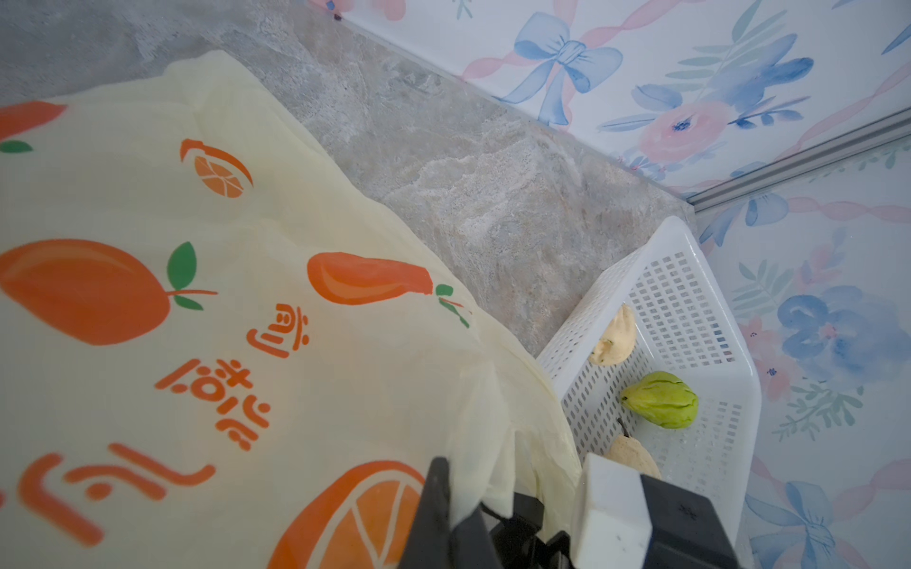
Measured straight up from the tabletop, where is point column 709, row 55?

154 mm

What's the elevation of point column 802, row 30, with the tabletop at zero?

217 mm

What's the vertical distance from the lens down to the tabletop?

269 mm

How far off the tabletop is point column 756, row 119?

144 mm

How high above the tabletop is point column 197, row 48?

0 mm

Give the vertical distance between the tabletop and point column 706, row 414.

55 mm

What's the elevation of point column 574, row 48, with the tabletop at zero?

80 mm

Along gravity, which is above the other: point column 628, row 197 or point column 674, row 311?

point column 674, row 311

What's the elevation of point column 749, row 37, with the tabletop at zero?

185 mm

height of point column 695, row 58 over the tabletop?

144 mm

